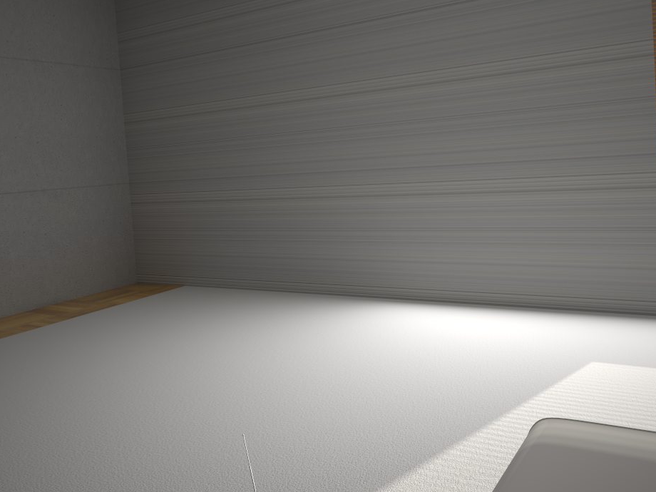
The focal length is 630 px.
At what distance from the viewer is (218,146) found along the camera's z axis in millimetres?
6062

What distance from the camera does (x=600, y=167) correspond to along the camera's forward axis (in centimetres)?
430

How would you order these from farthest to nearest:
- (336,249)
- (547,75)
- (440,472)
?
(336,249), (547,75), (440,472)

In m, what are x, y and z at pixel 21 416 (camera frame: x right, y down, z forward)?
(-1.55, 0.86, 3.30)

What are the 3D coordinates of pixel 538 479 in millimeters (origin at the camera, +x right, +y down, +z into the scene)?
(424, 467, 1318)

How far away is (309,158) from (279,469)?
3.41 meters

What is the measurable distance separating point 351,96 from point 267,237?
157cm

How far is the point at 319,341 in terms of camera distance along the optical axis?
423 cm

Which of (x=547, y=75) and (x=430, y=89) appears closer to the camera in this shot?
(x=547, y=75)

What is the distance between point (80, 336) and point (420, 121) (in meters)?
3.07

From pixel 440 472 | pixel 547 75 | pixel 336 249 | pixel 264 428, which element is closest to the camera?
pixel 440 472

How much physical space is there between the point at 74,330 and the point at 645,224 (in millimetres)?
4251

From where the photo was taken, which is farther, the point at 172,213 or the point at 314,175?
the point at 172,213

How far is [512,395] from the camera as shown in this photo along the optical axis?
3.11 meters

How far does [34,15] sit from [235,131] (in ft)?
7.15

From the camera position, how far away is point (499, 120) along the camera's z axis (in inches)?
182

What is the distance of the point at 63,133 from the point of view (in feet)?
20.0

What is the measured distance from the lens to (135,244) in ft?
22.5

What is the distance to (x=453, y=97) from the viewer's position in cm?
477

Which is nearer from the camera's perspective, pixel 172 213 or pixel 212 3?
pixel 212 3

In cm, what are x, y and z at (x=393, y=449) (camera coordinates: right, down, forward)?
(27, 82, 265)

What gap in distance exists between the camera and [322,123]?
17.8 feet

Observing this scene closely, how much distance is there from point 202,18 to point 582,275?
13.5 ft
